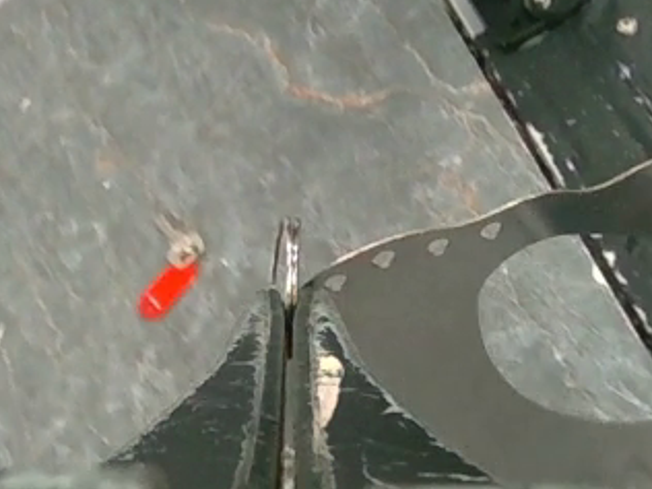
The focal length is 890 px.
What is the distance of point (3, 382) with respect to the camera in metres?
0.594

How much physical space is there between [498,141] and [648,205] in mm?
96

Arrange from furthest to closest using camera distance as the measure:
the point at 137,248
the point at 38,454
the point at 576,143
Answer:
the point at 137,248 > the point at 38,454 > the point at 576,143

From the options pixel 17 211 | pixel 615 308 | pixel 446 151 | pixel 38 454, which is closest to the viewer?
pixel 615 308

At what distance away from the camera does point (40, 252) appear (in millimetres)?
634

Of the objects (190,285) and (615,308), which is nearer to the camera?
(615,308)

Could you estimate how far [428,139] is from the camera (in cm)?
52.8

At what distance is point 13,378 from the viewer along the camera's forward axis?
0.593 meters

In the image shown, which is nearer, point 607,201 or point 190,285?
point 607,201

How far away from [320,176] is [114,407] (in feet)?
0.620

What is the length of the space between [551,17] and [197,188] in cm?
25.0

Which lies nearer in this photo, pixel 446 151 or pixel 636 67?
pixel 636 67

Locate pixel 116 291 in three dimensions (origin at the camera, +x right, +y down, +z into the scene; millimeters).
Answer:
(-138, 31, 586)

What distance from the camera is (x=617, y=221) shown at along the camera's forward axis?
0.446 meters

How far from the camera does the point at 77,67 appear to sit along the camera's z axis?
0.710 m

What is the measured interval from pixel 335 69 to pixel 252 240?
0.421ft

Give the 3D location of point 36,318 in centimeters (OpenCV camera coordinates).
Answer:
(-19.9, 5.0, 60.8)

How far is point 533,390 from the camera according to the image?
1.435 ft

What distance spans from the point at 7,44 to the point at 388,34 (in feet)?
1.233

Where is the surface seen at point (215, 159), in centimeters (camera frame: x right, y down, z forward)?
(-7.5, -5.7, 59.7)

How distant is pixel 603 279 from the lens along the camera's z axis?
44.7cm

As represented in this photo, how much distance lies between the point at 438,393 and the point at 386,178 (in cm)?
14.4

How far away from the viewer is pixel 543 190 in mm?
480
